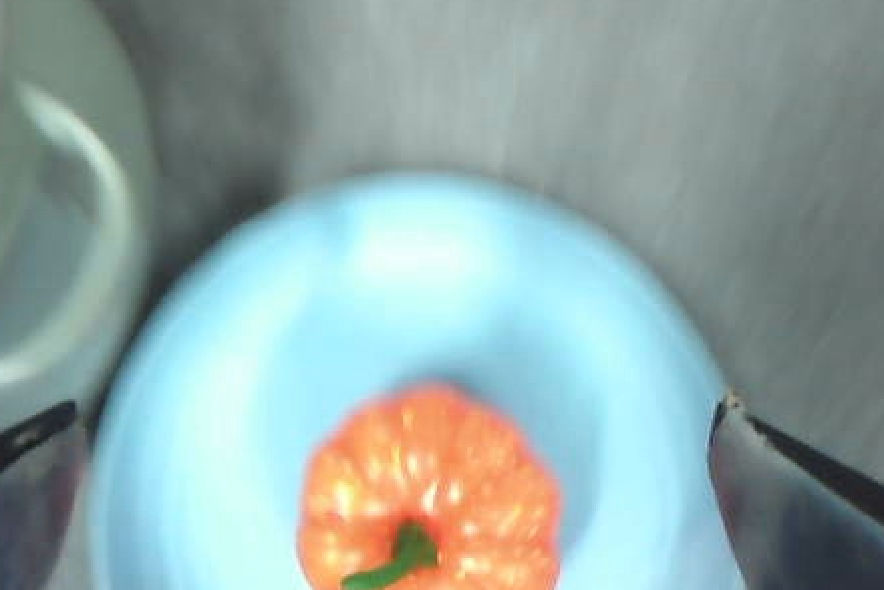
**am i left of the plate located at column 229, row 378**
No

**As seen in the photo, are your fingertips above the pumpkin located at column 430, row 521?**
Yes

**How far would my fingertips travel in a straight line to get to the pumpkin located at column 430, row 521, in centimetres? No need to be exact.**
12 cm

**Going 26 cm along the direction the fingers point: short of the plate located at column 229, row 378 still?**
No

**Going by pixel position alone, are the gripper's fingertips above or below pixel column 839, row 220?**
Below

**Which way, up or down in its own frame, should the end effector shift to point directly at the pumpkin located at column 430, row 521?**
Down

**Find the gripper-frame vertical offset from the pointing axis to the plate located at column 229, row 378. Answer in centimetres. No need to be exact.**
Down by 8 cm

